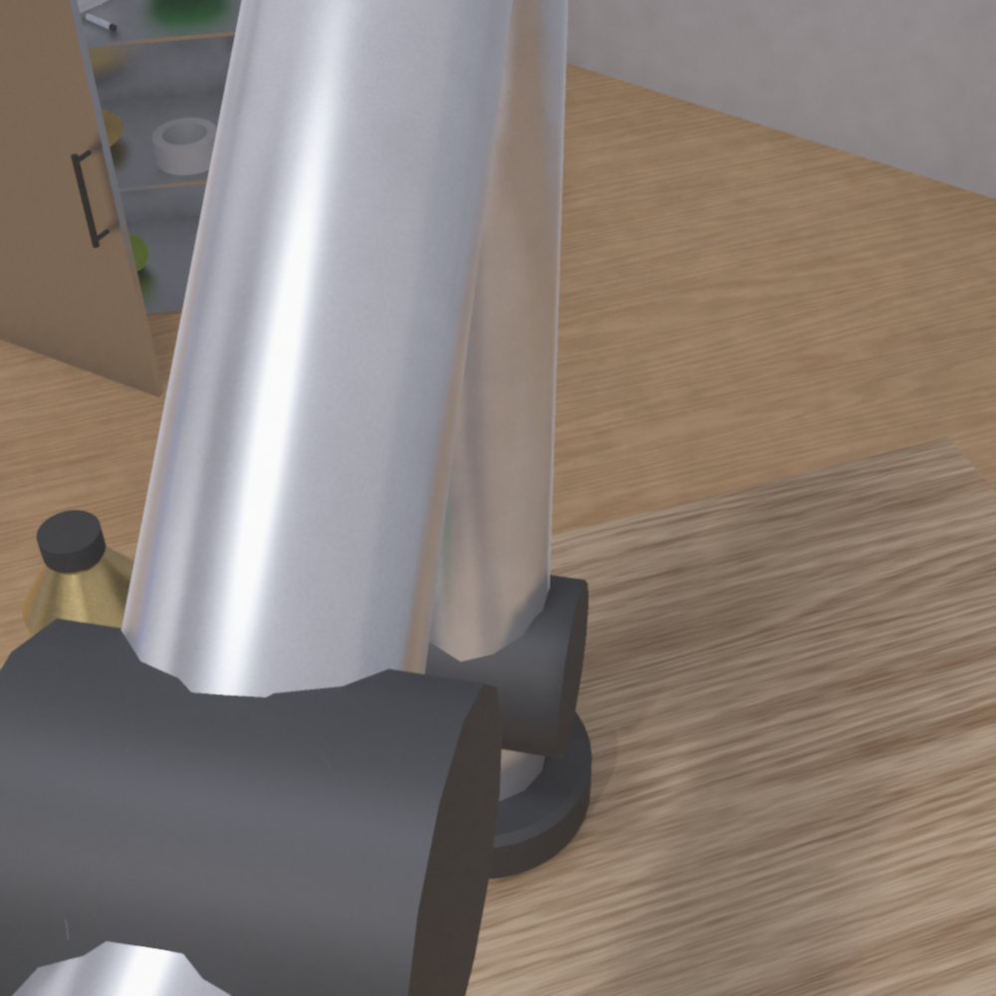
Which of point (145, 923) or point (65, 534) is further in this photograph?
point (65, 534)

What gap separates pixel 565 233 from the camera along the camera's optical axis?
111.70 inches

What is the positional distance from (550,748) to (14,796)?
417 mm

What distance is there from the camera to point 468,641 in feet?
2.14

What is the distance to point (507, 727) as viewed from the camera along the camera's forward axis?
664mm

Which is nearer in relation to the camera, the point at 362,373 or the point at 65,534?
the point at 362,373

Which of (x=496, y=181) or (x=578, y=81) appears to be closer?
(x=496, y=181)

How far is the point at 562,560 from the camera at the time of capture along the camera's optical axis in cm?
89.7

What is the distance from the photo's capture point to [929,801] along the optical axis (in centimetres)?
76.3

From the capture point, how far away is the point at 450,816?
0.28m

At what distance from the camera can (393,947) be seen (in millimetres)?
258

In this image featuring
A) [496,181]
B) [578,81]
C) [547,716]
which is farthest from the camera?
[578,81]

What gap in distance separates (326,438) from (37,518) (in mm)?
2092

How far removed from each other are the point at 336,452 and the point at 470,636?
35.8 centimetres

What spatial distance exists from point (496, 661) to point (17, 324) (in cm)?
211.2

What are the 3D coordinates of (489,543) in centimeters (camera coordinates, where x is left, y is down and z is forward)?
(0.4, 1.9, 61.8)

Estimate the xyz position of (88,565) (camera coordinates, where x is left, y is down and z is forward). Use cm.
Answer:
(19.4, 3.2, 70.0)

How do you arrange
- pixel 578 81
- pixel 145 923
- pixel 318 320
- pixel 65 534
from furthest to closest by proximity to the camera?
pixel 578 81, pixel 65 534, pixel 318 320, pixel 145 923

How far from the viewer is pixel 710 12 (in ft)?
10.01

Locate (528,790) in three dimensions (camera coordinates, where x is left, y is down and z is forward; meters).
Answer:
(-0.015, 0.145, 0.731)

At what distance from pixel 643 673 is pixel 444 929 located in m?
0.55

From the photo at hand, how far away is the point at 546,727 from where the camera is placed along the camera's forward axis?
65.9cm

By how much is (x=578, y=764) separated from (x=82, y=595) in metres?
0.26
